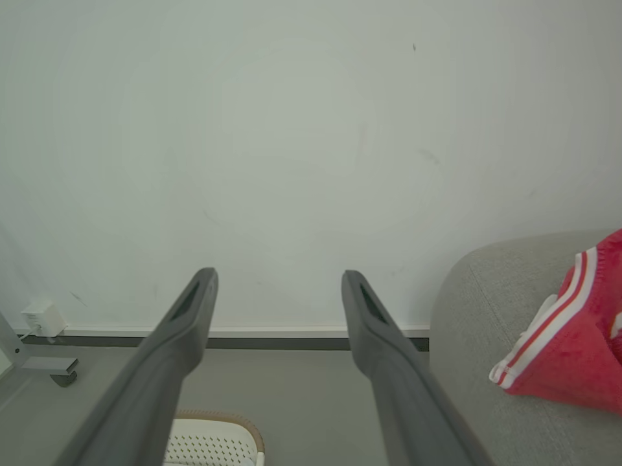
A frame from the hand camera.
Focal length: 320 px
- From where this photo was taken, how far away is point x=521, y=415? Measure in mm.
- I'd say 259 mm.
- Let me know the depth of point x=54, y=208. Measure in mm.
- It's about 699 mm away.
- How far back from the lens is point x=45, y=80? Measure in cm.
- Its depth is about 57.4 cm.
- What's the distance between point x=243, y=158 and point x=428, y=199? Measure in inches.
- Looks like 13.5 in.
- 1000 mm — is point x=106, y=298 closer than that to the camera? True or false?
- true
